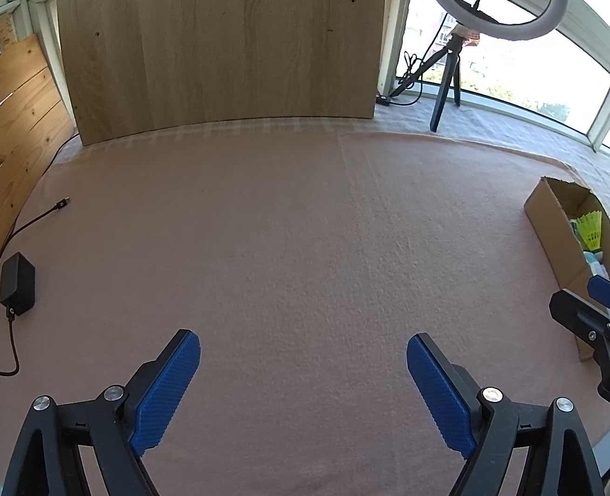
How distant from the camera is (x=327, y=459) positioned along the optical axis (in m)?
0.177

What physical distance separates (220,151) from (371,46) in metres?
0.290

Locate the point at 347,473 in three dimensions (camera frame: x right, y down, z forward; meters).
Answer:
(0.033, 0.172, 0.170)

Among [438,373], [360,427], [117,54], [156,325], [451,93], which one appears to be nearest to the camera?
[438,373]

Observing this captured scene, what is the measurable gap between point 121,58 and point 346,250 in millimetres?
463

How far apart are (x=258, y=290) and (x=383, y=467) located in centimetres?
19.1

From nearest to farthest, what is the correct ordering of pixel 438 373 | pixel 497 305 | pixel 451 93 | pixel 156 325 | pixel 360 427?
pixel 438 373 < pixel 360 427 < pixel 156 325 < pixel 497 305 < pixel 451 93

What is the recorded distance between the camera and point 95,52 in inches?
11.73

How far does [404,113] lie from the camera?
48.3cm

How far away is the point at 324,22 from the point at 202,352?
1.499 feet

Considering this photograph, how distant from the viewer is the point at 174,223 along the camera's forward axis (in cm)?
30.4

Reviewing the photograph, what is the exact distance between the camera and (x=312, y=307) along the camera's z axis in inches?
9.99

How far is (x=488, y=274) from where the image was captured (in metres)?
0.279

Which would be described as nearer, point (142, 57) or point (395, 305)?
point (395, 305)

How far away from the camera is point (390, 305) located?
0.842 feet

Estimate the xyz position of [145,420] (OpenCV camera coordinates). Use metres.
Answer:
(-0.044, 0.048, 0.060)

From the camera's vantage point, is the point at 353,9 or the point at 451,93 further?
the point at 451,93

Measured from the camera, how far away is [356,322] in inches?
9.69

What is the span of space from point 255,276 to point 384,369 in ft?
0.478

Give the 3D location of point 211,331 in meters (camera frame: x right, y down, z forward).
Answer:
(-0.082, 0.073, 0.235)

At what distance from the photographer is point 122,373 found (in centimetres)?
20.3

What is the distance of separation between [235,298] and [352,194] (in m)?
0.183

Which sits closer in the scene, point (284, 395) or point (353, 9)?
point (284, 395)
